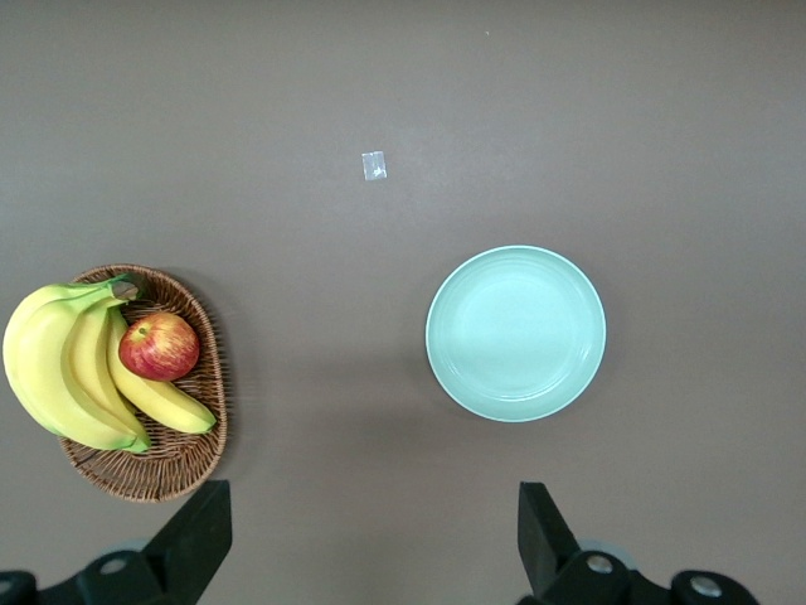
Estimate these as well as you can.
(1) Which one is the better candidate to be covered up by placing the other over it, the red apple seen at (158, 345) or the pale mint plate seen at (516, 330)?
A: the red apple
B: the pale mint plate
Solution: A
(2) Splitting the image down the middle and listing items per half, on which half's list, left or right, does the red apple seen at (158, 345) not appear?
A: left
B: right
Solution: B
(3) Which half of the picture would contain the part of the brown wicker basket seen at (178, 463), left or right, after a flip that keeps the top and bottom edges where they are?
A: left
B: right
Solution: B
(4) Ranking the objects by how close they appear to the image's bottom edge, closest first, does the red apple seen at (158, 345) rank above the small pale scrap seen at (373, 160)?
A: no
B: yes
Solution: B
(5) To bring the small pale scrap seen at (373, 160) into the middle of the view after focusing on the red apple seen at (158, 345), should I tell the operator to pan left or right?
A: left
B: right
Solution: B
